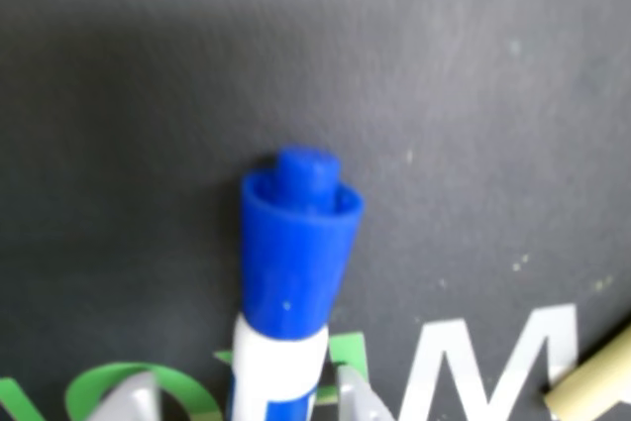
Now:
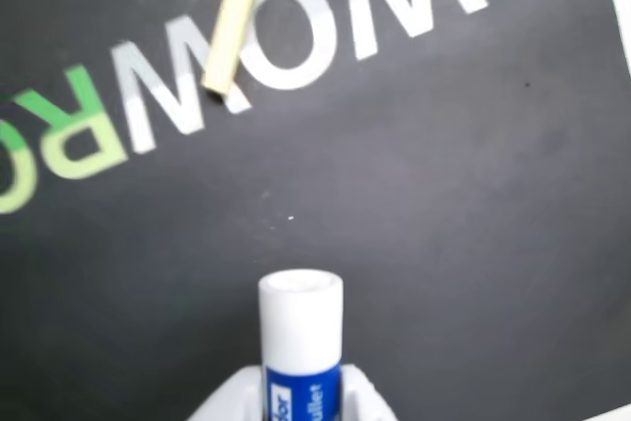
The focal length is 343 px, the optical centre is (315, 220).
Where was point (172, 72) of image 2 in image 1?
[504, 365]
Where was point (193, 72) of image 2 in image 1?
[532, 372]
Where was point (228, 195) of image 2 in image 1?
out of view
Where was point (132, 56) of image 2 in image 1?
[453, 337]
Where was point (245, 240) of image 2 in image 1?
out of view
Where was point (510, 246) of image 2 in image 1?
out of view
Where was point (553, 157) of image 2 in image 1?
out of view
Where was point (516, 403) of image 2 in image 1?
out of view
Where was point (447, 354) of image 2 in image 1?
out of view
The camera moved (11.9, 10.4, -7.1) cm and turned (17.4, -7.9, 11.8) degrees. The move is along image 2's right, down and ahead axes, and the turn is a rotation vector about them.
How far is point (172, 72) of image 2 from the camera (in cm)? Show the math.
In image 1: (504, 365)
Lens distortion: small
Without the rotation = (504, 365) rotated by (-17.4, 7.9, -11.8) degrees = (666, 471)
Shift in x = 666 - 172 = 494 px
Pixels from centre = 666 - 315 = 351 px
Depth = (focal length * move right - pixels from centre * move ahead) / shift = (343 * 11.9 - 351 * (-7.1)) / 494 = (4081.7 - (-2492.1)) / 494 = 6573.8 / 494 = 13.3 cm
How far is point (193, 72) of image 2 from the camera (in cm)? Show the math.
In image 1: (532, 372)
Lens distortion: small
Without the rotation = (532, 372) rotated by (-17.4, 7.9, -11.8) degrees = (712, 477)
Shift in x = 712 - 193 = 519 px
Pixels from centre = 712 - 315 = 397 px
Depth = (focal length * move right - pixels from centre * move ahead) / shift = (343 * 11.9 - 397 * (-7.1)) / 519 = (4081.7 - (-2818.7)) / 519 = 6900.4 / 519 = 13.3 cm
